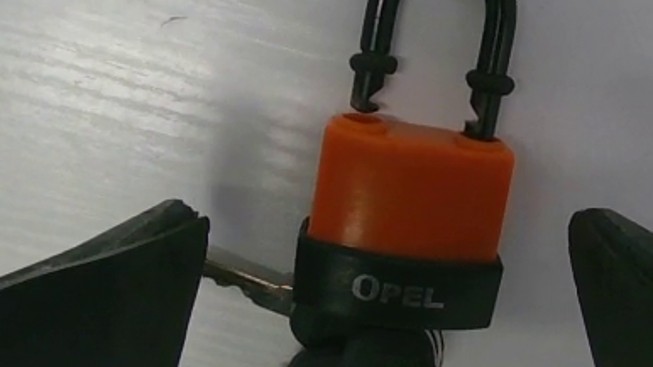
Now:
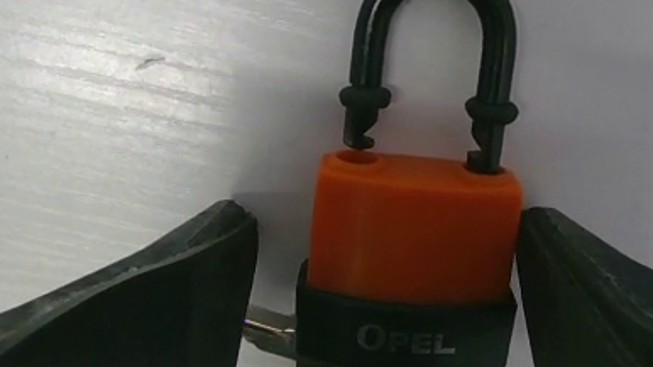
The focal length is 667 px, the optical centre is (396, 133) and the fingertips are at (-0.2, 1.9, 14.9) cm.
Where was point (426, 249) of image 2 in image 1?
[423, 204]
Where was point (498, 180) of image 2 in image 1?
[493, 147]
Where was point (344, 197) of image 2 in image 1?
[349, 154]
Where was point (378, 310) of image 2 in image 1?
[374, 261]
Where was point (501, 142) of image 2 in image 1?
[497, 113]
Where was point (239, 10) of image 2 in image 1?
out of view
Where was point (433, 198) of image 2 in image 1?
[433, 156]
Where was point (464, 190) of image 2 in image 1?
[462, 154]
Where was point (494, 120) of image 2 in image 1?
[492, 91]
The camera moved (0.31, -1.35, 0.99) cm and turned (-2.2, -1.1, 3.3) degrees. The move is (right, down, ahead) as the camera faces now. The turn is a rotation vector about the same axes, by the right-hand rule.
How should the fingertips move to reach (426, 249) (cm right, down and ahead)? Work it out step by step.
Same point in image 1: (423, 204)
Lens distortion: small
With the camera's turn undone = (423, 204) rotated by (2.2, 1.1, -3.3) degrees = (439, 176)
Shift in y = 176 - 249 = -73 px
Pixels from centre = 176 - 133 = 43 px
Depth = (focal length * move down - pixels from centre * move ahead) / shift = (667 * (-1.35) - 43 * 0.99) / (-73) = (-900.45 - 42.57) / (-73) = -943.02 / (-73) = 12.9 cm
Right of the camera = (x - centre x) * depth / focal length = (426 - 396) * 12.9 / 667 = 0.6 cm
Down from the camera = (y - centre y) * depth / focal length = (249 - 133) * 12.9 / 667 = 2.2 cm
Offset = (right, down, depth) - fingertips = (0.6, 2.2, 12.9) - (-0.2, 1.9, 14.9) = (0.8, 0.3, -2.0) cm
Is that point where the fingertips would close? maybe
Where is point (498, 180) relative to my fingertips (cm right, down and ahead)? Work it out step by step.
Same point in image 1: (493, 147)
Lens distortion: small
With the camera's turn undone = (493, 147) rotated by (2.2, 1.1, -3.3) degrees = (506, 115)
Shift in y = 115 - 180 = -65 px
Pixels from centre = 115 - 133 = -18 px
Depth = (focal length * move down - pixels from centre * move ahead) / shift = (667 * (-1.35) - (-18) * 0.99) / (-65) = (-900.45 - (-17.82)) / (-65) = -882.63 / (-65) = 13.6 cm
Right of the camera = (x - centre x) * depth / focal length = (498 - 396) * 13.6 / 667 = 2.1 cm
Down from the camera = (y - centre y) * depth / focal length = (180 - 133) * 13.6 / 667 = 1.0 cm
Offset = (right, down, depth) - fingertips = (2.1, 1.0, 13.6) - (-0.2, 1.9, 14.9) = (2.3, -0.9, -1.3) cm
Is that point where the fingertips would close? maybe
